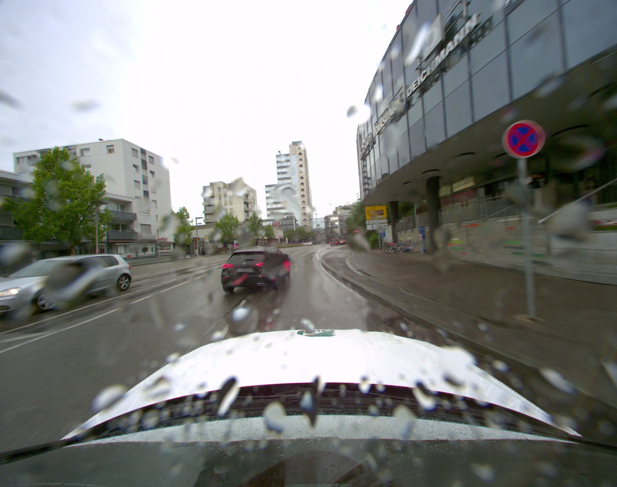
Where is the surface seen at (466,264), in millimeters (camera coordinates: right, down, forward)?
(6034, 880, 9087)

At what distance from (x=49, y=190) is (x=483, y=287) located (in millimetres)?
29329

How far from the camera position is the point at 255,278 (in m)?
6.49

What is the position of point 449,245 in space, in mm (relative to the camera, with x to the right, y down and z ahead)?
(8432, 184, 14249)

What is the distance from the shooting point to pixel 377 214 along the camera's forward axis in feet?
90.7

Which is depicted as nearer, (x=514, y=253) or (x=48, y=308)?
(x=48, y=308)

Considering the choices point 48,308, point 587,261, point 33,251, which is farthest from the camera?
point 33,251

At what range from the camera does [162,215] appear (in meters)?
45.7

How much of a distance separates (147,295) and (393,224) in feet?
71.1

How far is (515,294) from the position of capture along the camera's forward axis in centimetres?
503

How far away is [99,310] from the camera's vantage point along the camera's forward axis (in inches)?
247

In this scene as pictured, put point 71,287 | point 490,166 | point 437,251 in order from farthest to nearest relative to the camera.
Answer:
1. point 437,251
2. point 71,287
3. point 490,166

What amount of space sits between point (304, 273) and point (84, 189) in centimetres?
2501

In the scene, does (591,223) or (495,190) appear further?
(591,223)

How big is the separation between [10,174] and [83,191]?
791 centimetres

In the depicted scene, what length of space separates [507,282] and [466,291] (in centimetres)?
123

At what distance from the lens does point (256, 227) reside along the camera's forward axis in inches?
2586

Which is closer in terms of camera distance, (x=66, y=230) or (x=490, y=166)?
(x=490, y=166)

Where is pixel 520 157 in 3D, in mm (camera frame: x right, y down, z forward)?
(3476, -1406, 3857)

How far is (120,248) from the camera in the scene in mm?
31824

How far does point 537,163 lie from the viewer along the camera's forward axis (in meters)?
3.79

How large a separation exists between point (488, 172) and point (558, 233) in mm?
4413

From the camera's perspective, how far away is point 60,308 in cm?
661
